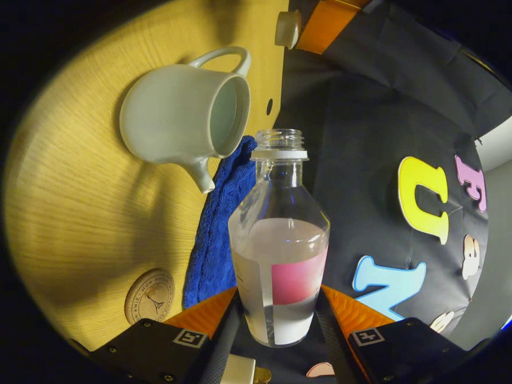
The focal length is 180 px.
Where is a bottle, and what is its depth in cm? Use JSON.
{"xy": [277, 222], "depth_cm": 8.5}
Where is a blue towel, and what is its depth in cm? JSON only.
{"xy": [210, 247], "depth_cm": 29.6}
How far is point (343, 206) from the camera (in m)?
0.47
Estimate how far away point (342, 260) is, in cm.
43.8
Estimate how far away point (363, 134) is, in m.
0.53
